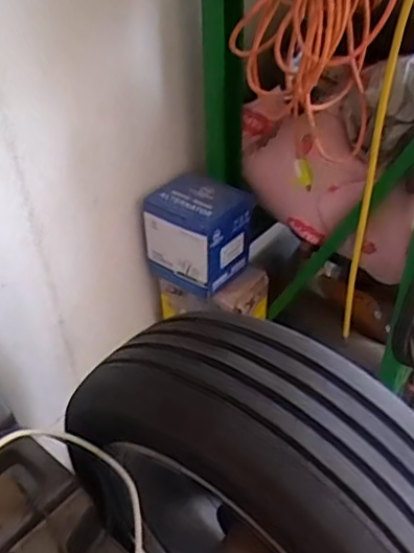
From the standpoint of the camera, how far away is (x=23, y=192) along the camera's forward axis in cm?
99.3

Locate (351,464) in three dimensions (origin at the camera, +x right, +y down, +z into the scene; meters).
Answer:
(0.146, 0.190, 0.581)

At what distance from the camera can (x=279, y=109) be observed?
976 millimetres

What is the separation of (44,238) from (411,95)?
26.42 inches

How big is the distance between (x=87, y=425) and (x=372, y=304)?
34.54 inches

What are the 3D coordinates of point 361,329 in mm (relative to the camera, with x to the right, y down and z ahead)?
(377, 131, 1428)

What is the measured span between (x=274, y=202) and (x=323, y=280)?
39.4 cm

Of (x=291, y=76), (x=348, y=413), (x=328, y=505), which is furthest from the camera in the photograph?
(x=291, y=76)

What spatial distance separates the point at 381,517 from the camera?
0.56 metres

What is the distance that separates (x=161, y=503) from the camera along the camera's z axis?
105.9 centimetres

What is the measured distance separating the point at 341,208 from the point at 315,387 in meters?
0.63

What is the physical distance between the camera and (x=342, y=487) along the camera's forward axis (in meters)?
0.57

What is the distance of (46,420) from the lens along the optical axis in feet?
3.88

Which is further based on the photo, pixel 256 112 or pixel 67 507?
pixel 256 112

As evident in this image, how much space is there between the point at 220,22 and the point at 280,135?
0.25 m

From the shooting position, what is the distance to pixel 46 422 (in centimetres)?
118.1

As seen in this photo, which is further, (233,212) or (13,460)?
(233,212)

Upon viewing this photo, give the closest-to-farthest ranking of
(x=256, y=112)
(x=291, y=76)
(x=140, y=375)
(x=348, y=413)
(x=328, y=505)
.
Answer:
(x=328, y=505) < (x=348, y=413) < (x=140, y=375) < (x=291, y=76) < (x=256, y=112)

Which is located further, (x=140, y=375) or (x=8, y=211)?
(x=8, y=211)

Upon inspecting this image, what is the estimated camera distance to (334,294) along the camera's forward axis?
1.56 meters

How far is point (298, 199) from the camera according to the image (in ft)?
3.81

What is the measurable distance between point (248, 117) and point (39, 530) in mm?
944

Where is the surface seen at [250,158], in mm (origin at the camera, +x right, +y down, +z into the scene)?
(94, -256, 1281)
